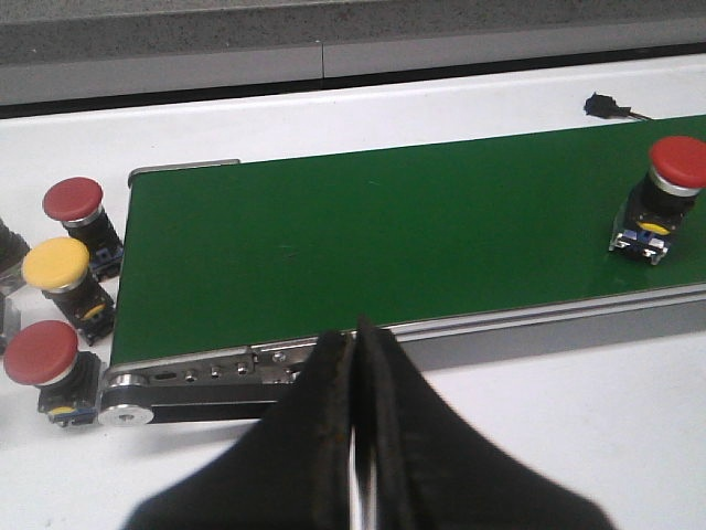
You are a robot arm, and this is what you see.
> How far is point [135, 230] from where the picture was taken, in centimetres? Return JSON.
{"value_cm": 35.9}
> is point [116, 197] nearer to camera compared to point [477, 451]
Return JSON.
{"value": false}
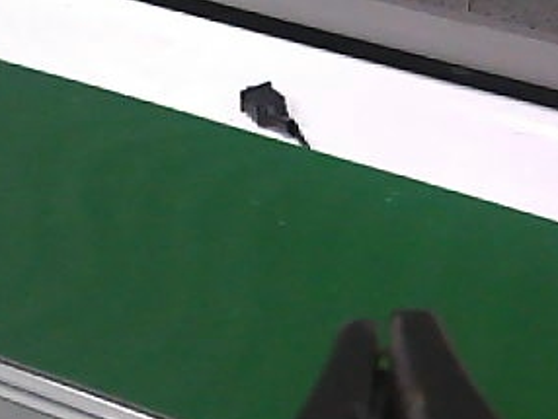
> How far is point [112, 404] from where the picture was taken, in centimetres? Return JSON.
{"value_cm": 34.4}
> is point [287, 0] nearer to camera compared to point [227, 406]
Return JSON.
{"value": false}
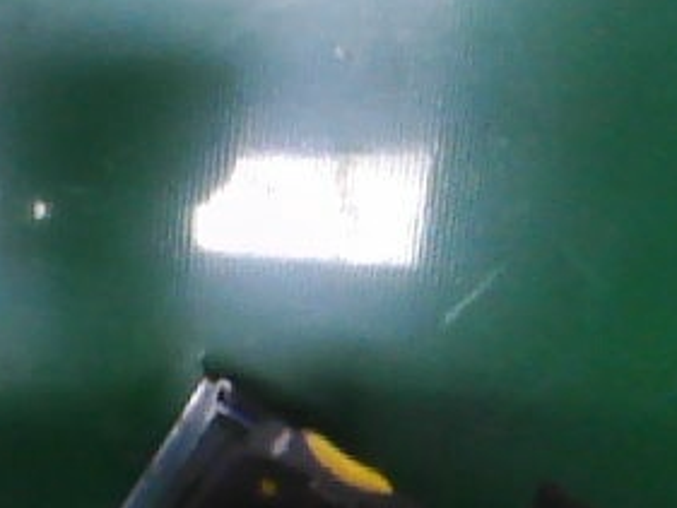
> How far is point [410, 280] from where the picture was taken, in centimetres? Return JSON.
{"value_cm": 17.9}
